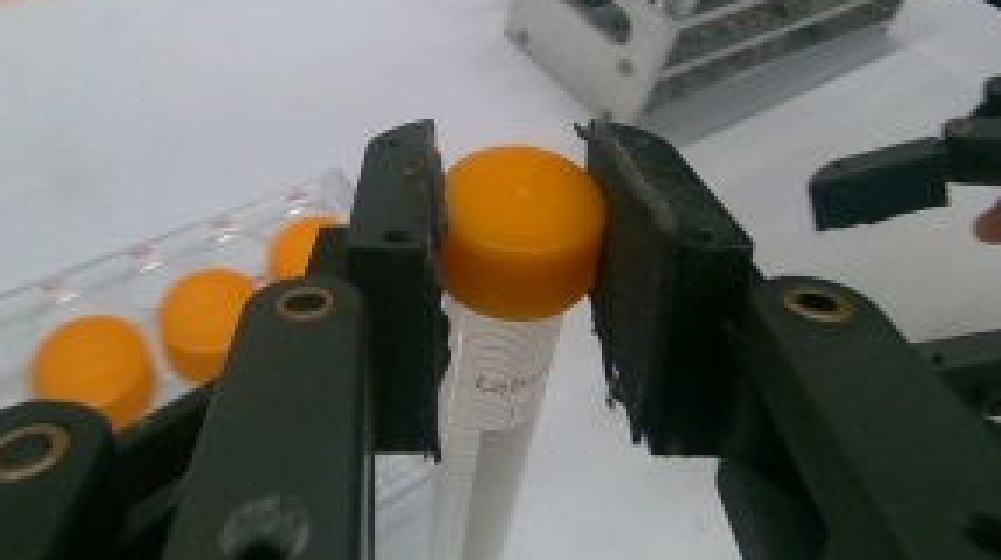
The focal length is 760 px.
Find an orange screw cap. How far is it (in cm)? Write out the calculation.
Position in the image: (204, 302)
Edge pixels: (177, 372), (218, 271)
Size in the image = √((218 − 177)² + (372 − 271)²) = 109 px
Physical size ≈ 2.0 cm
Distance = focal length × physical size ÷ size in the image = 760 × 2.0 ÷ 109 = 13.9 cm
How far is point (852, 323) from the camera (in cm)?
6.9
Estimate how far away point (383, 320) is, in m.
0.08
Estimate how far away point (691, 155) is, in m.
0.38
